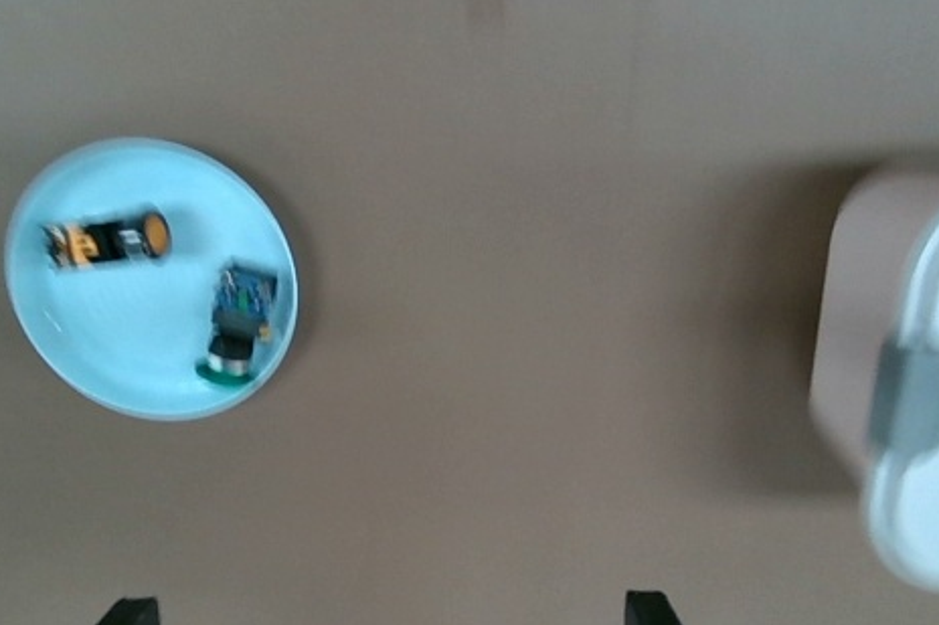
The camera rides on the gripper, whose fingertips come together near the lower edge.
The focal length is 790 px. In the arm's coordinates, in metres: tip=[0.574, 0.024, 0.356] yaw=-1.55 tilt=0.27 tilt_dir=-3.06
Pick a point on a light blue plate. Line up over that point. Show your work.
Light blue plate: pixel (120, 328)
Spot straight below the gripper: (420, 209)
Error right in the picture ≈ -0.208 m
Error up in the picture ≈ -0.077 m
Picture right, in the arm's axes = (cos(yaw), sin(yaw)) = (cos(-1.55), sin(-1.55)) = (0.021, -1.000)
Picture up, in the arm's axes = (-sin(yaw), cos(yaw)) = (1.000, 0.021)
Move = error right × picture right + error up × picture up = -0.208 × (0.021, -1.000) + (-0.077) × (1.000, 0.021) = (-0.081, 0.206) m
Target = tip + move = (0.574, 0.024) + (-0.081, 0.206) = (0.493, 0.230) m
Distance to move = √((-0.081)² + 0.206²) = 0.221 m
Already lined up (within 0.02 m)? 0.221 ≥ 0.02, so no
